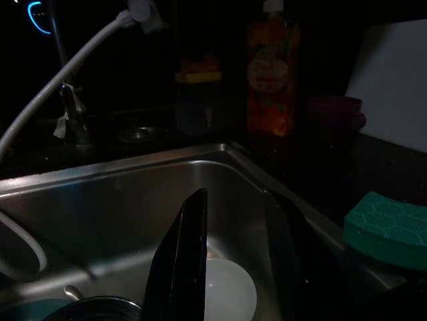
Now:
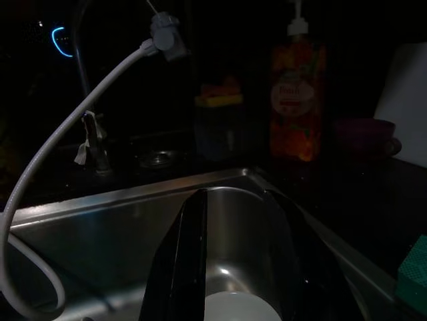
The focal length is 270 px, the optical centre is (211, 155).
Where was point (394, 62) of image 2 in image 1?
[364, 42]
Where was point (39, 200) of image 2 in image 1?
[18, 173]
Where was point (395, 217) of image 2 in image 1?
[354, 182]
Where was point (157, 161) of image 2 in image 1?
[138, 136]
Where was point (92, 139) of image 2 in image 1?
[71, 112]
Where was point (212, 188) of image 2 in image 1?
[191, 162]
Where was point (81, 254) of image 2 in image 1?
[63, 225]
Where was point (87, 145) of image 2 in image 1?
[66, 118]
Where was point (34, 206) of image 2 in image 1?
[13, 178]
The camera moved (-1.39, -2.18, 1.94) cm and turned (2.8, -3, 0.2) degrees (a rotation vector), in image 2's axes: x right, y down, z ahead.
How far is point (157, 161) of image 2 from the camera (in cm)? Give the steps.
Same point in image 1: (138, 136)
Lens distortion: small
Without the rotation = (138, 136) rotated by (-2.8, 3, -0.2) degrees = (153, 150)
Disparity in y = 150 − 161 = -11 px
Pixels from centre = 150 − 155 = -5 px
Depth = (focal length × move down − pixels from centre × move ahead) / disparity = (270 × (-2.18) − (-5) × 1.94) / (-11) = (-588.6 − (-9.7)) / (-11) = -578.9 / (-11) = 52.6 cm
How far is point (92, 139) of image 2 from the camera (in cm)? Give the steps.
Same point in image 1: (71, 112)
Lens distortion: small
Without the rotation = (71, 112) rotated by (-2.8, 3, -0.2) degrees = (89, 127)
Disparity in y = 127 − 139 = -12 px
Pixels from centre = 127 − 155 = -28 px
Depth = (focal length × move down − pixels from centre × move ahead) / disparity = (270 × (-2.18) − (-28) × 1.94) / (-12) = (-588.6 − (-54.32)) / (-12) = -534.28 / (-12) = 44.5 cm
